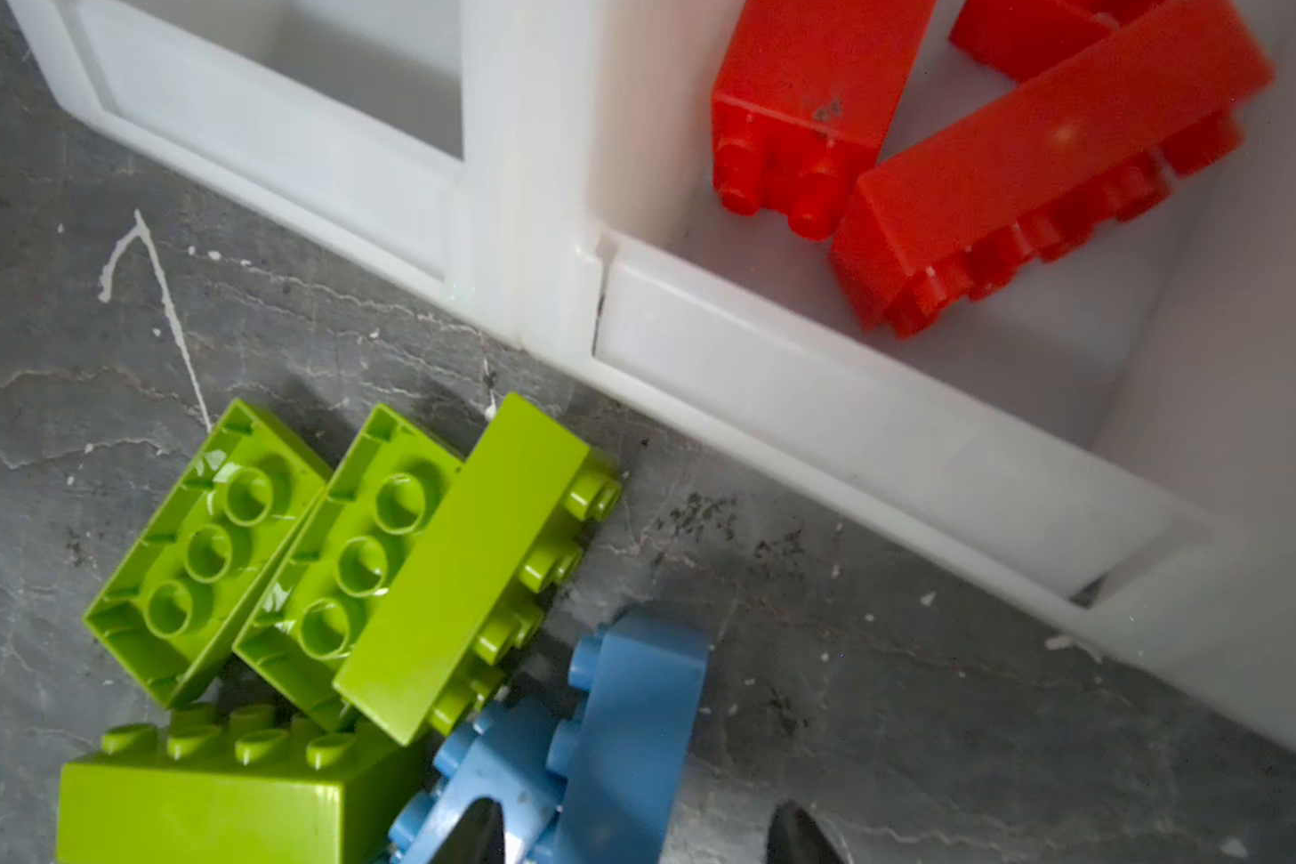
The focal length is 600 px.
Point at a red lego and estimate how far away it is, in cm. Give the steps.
Position in the image: (1003, 191)
Opposite edges: (1009, 94), (1089, 235)
Size in pixels = √((1089 − 1009)² + (235 − 94)²) = 162 px
Physical size ≈ 2.7 cm
Distance = focal length × physical size / size in pixels = 600 × 2.7 / 162 = 10.0 cm
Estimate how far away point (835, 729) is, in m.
0.131
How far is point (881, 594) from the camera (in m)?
0.131
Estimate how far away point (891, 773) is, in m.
0.129
